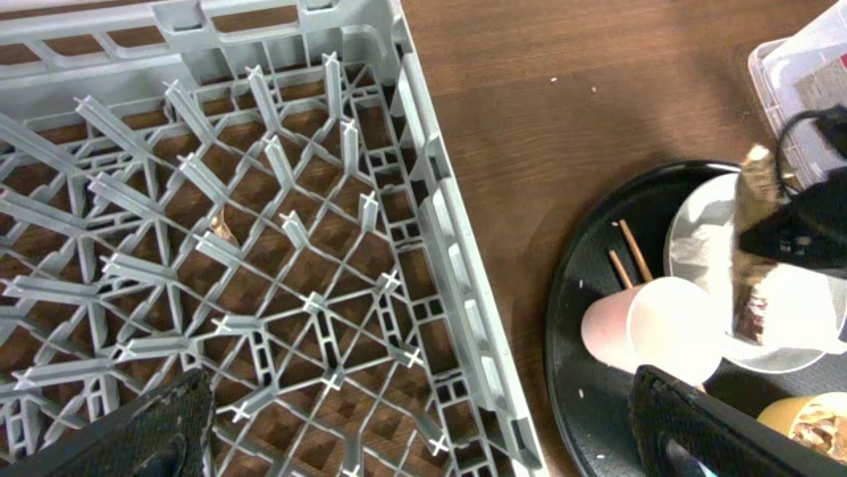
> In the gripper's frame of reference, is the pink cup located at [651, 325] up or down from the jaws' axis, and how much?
down by 11.5cm
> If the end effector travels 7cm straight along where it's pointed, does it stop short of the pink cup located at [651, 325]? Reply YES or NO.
YES
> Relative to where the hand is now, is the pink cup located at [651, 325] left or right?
right
